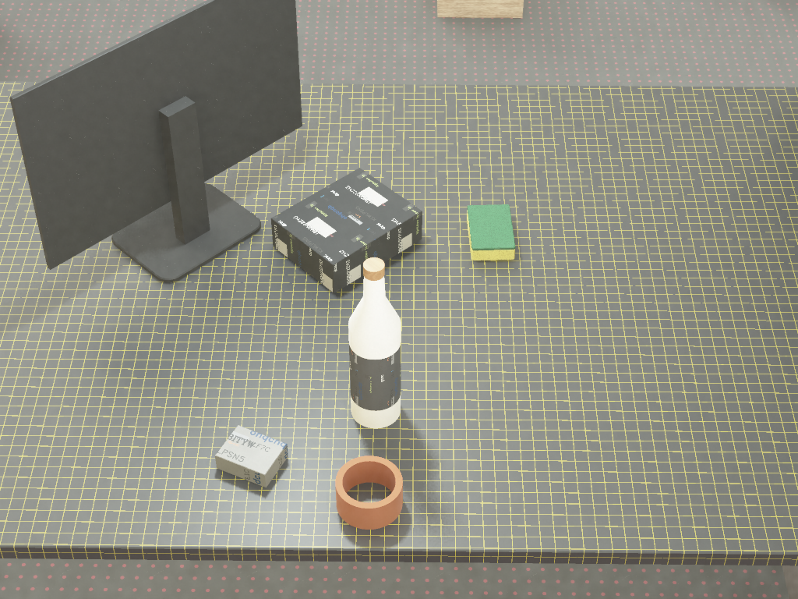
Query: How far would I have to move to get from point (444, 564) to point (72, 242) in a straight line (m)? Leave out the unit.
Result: 1.14
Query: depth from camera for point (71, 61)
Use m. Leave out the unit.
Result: 4.37
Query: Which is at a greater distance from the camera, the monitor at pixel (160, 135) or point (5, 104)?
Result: point (5, 104)
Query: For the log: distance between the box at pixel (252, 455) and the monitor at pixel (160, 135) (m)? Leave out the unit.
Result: 0.57
